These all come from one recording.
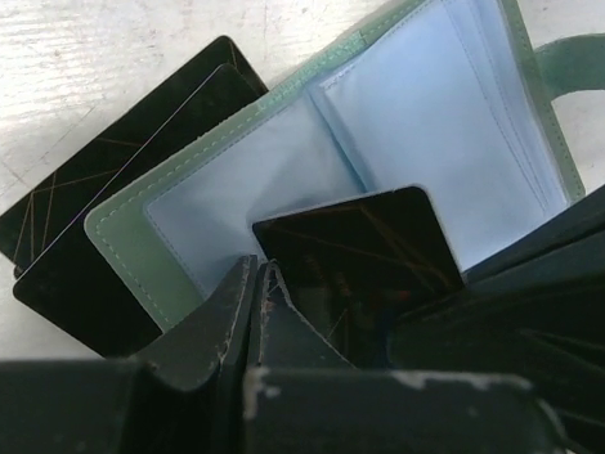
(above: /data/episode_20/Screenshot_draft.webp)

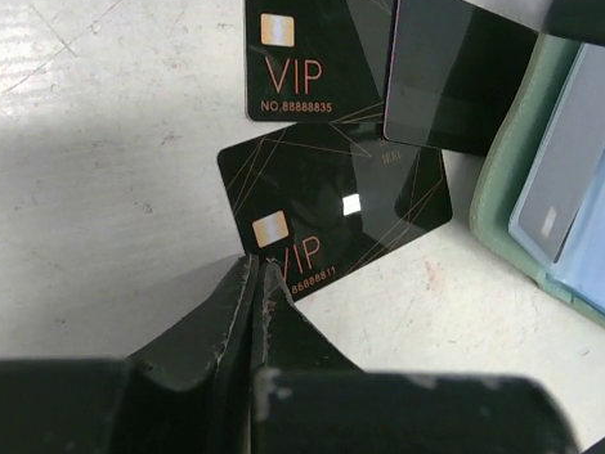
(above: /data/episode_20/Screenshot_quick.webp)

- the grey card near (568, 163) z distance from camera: 19.8 cm.
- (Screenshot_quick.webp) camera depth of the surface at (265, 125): 14.8 cm.
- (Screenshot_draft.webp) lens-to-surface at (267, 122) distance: 14.9 cm.
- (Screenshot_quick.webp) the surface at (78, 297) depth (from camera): 12.7 cm.
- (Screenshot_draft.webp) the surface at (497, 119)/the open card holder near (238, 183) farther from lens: The surface at (497, 119).
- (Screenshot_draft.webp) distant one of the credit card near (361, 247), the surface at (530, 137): The surface at (530, 137).
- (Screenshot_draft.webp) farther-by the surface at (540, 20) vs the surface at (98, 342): 5.7 cm.
